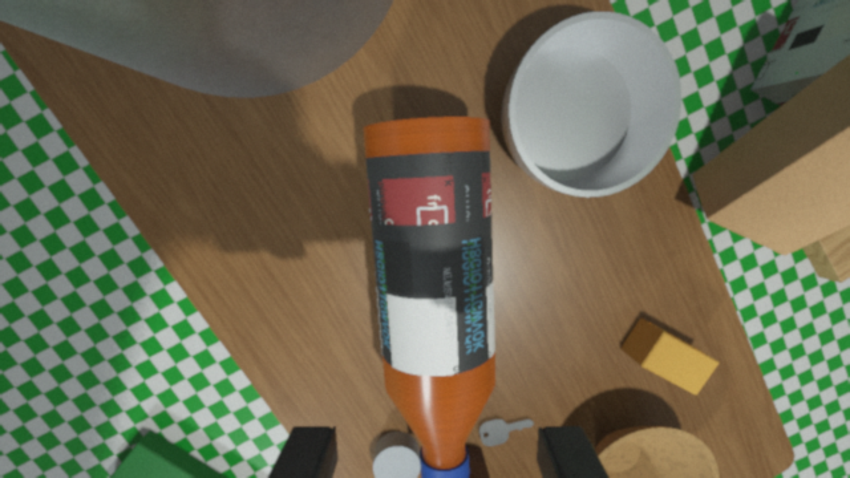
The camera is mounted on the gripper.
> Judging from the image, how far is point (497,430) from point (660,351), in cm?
12
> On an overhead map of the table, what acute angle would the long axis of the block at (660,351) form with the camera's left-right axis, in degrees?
29
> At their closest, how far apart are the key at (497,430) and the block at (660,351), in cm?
8
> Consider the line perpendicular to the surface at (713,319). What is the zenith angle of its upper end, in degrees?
0
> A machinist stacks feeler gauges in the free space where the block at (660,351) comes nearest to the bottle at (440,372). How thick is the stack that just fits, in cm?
10
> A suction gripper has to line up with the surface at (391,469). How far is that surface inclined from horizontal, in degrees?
0
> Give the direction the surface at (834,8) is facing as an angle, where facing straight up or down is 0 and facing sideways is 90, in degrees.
90
